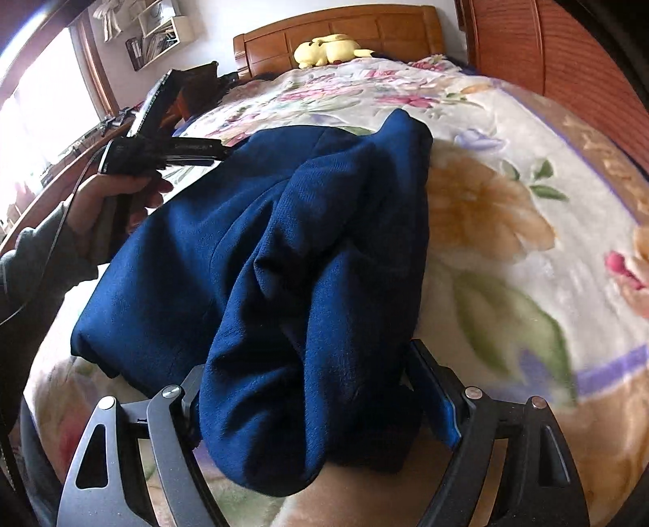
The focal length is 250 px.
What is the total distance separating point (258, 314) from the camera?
0.09 metres

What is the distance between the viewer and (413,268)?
0.411ft

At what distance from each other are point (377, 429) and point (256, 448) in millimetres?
50

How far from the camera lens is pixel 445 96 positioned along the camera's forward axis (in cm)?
40.1

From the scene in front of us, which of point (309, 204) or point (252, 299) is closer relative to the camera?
point (252, 299)

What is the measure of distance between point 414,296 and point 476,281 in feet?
0.17

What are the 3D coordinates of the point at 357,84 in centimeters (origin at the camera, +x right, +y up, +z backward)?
(12.5, 69.1, -70.3)

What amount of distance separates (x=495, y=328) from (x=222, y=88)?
1.80 meters

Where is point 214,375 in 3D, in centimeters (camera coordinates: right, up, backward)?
(-3.6, -3.3, -7.3)

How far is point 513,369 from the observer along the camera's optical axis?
0.09m

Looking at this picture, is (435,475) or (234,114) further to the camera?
(234,114)

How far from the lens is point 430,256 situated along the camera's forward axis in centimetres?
15.5

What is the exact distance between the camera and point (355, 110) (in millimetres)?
406

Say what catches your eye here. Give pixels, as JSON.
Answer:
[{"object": "grey-green sleeve", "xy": [37, 260]}, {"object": "thin dark cable", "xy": [65, 219]}]

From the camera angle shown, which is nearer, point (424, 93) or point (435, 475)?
point (435, 475)

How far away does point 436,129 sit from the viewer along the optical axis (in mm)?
295

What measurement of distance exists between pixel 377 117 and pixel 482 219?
30.5 cm

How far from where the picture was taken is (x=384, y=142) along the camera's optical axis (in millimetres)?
195
